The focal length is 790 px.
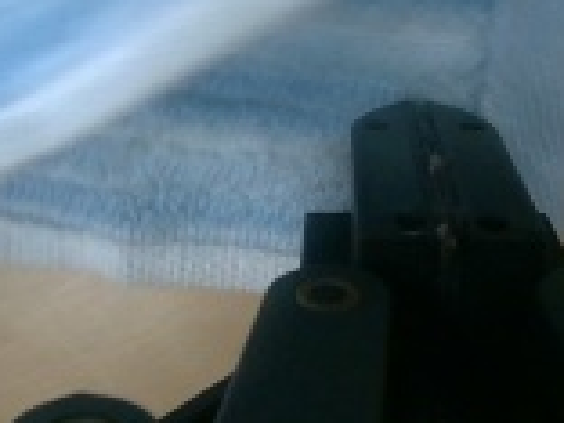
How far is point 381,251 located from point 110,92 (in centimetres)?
4.9

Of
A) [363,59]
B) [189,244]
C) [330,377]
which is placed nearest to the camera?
[330,377]

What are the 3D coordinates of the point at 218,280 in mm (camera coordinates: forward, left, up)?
(113, 9, -9)

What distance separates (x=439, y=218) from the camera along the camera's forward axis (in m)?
0.079

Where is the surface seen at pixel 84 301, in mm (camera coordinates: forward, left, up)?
(118, 28, -13)

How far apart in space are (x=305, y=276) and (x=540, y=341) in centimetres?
2.3

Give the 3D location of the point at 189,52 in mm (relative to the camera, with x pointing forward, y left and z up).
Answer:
(107, 12, 22)

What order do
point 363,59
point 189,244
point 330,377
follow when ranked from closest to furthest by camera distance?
1. point 330,377
2. point 363,59
3. point 189,244

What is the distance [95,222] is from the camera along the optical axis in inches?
4.50

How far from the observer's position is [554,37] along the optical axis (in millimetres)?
104

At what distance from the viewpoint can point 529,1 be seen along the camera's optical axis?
0.103m

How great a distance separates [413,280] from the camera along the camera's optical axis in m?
0.078

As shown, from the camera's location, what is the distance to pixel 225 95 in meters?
0.099

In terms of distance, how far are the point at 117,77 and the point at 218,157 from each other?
0.065 feet

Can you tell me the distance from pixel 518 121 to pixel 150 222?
0.053m

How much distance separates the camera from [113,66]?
0.107m

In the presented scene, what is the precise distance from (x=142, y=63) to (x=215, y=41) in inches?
0.41

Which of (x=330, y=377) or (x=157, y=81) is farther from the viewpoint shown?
(x=157, y=81)

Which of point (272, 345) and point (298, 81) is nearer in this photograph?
point (272, 345)

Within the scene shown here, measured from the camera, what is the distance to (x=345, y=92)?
0.091 meters

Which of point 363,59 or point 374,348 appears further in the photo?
point 363,59

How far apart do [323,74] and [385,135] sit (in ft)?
0.033

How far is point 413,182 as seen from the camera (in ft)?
0.272
